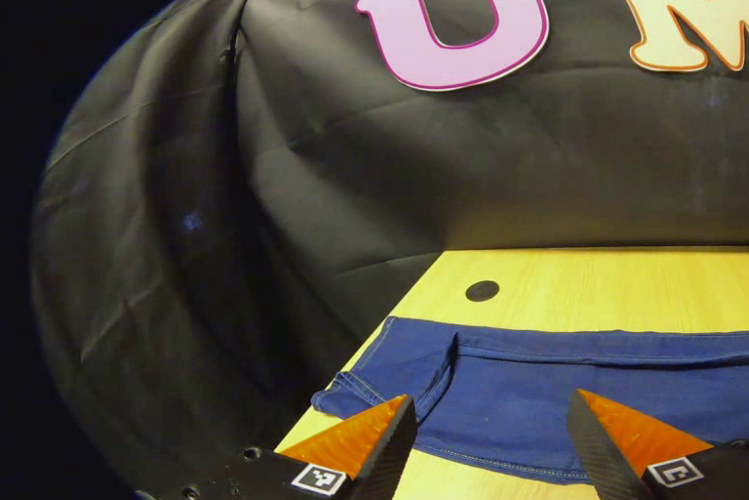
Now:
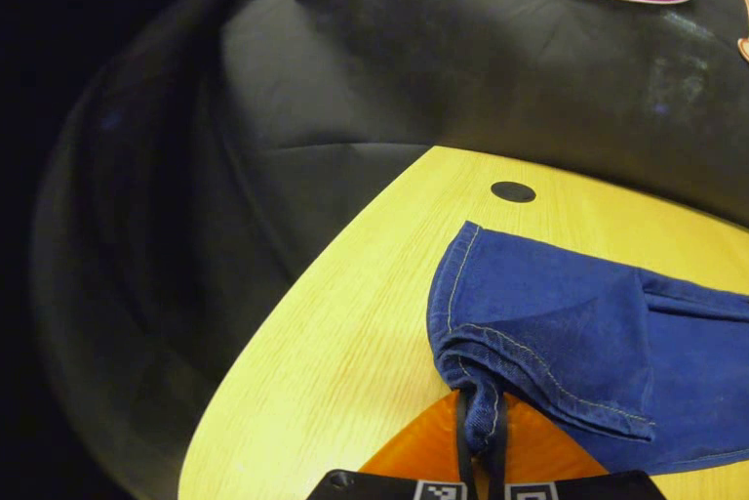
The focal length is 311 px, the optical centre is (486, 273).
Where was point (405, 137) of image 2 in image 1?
[421, 249]
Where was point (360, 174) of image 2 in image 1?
[400, 282]
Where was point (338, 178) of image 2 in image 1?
[386, 286]
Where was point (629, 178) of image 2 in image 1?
[604, 239]
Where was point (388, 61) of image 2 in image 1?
[383, 197]
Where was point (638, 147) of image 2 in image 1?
[597, 212]
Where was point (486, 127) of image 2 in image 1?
[472, 231]
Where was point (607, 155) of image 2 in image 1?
[574, 227]
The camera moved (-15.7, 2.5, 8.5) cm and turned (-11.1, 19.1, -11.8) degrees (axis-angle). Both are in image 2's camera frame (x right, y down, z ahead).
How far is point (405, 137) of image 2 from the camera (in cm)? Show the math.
Same point in image 1: (421, 249)
Lens distortion: too large to triangulate
Depth ≈ 38.6 cm
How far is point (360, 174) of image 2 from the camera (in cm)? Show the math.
Same point in image 1: (400, 282)
Lens distortion: too large to triangulate
Depth ≈ 41.9 cm
